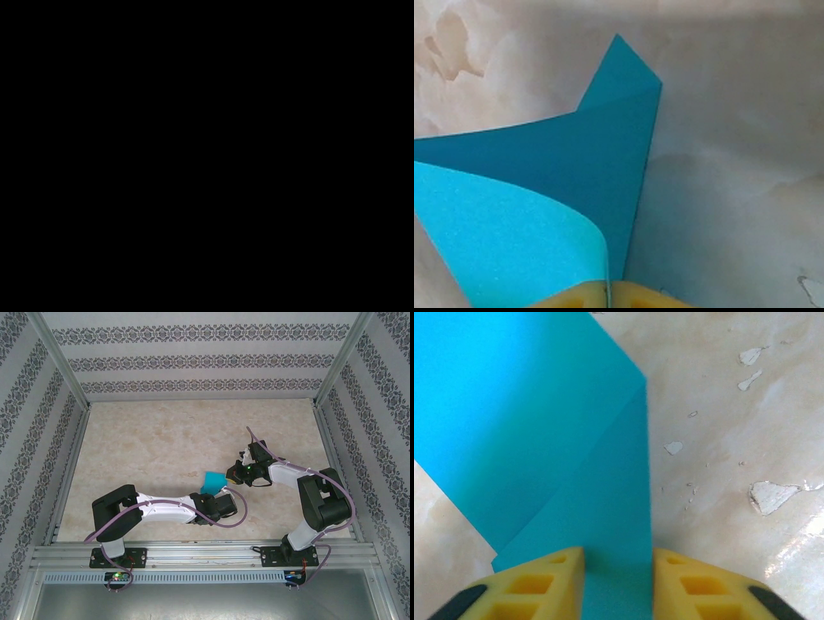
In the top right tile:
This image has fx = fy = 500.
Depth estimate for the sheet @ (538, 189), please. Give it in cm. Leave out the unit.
11.3
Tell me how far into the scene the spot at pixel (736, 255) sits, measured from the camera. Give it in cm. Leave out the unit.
12.9
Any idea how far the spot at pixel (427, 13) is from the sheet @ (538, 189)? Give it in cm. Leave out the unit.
12.7
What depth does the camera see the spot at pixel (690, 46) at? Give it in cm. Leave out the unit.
11.4
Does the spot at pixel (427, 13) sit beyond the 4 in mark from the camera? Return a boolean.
true
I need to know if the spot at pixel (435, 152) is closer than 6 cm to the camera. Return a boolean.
false
